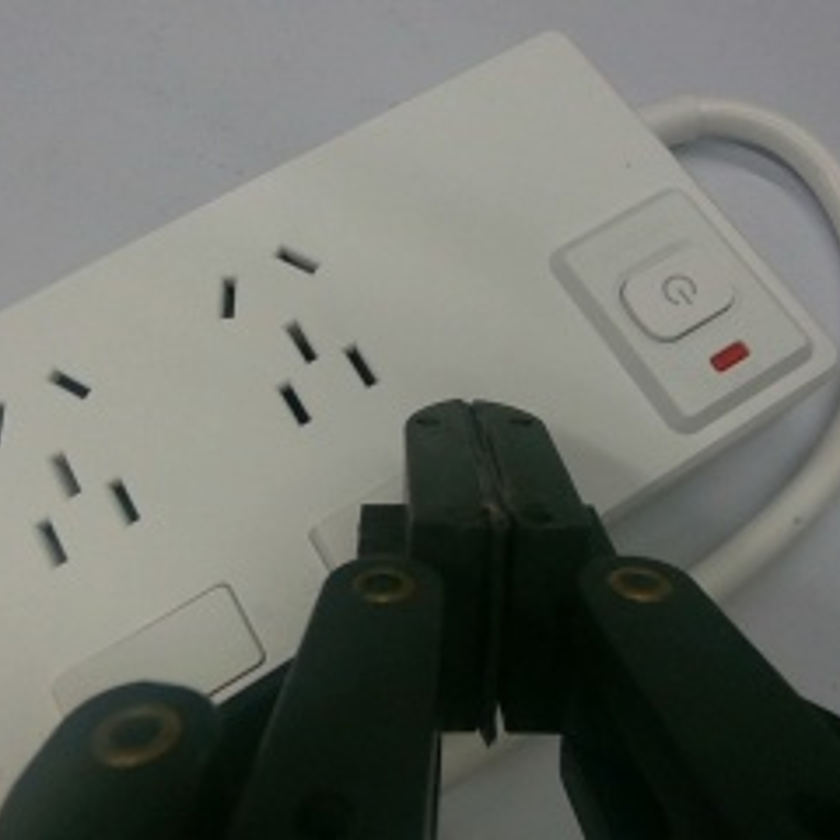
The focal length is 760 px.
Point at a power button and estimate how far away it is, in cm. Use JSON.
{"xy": [677, 285], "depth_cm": 12.8}
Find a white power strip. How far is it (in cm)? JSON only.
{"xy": [33, 530], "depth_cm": 12.1}
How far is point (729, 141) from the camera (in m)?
0.169
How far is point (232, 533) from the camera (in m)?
0.120
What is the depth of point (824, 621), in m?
0.136
